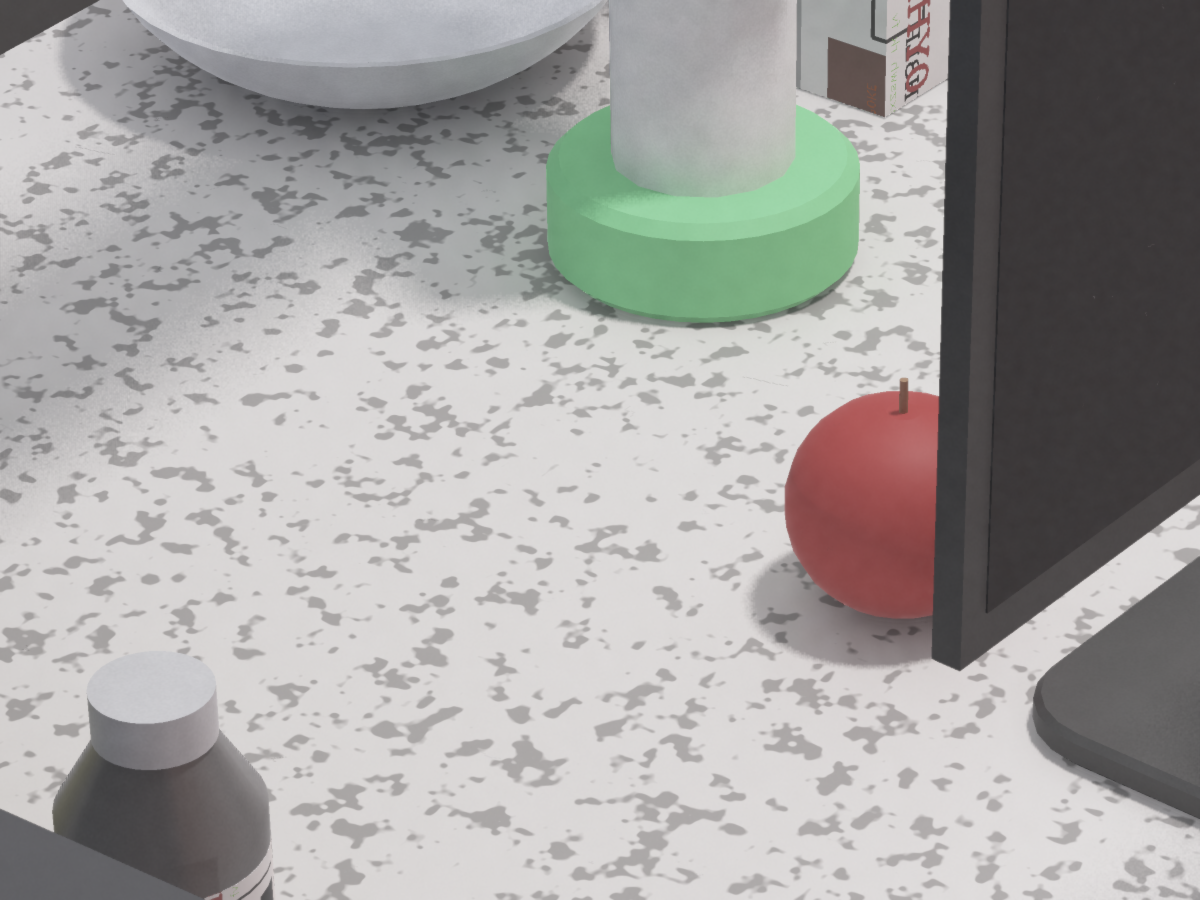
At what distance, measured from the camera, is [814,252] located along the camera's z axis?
4.688 feet

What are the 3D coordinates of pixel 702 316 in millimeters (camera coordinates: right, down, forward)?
(32, -41, 1425)

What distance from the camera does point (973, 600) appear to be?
40.23 inches

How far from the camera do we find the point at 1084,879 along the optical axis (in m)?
1.18

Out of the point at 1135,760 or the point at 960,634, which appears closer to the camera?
the point at 960,634

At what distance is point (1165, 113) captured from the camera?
39.98 inches

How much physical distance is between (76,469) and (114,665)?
0.951 ft

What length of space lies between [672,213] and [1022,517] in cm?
40.9

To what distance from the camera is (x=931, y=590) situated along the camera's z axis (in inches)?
49.64

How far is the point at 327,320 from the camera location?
143.5cm

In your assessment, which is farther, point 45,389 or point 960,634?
point 45,389

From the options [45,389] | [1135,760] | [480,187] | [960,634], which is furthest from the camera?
[480,187]

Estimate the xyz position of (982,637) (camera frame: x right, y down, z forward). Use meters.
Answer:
(0.085, 0.042, 1.031)

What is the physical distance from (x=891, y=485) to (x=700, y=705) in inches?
3.11

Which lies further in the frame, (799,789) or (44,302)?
(44,302)

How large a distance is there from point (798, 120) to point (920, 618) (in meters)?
0.24

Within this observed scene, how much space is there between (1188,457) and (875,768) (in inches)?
7.15

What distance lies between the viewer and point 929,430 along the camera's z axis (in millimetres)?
1260

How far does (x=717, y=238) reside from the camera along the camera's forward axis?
4.632 ft

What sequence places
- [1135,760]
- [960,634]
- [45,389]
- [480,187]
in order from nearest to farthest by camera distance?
[960,634]
[1135,760]
[45,389]
[480,187]

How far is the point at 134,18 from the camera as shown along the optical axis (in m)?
1.62

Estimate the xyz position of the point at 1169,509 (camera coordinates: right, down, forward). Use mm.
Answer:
(133, 14, 1080)

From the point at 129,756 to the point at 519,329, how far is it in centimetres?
39.0
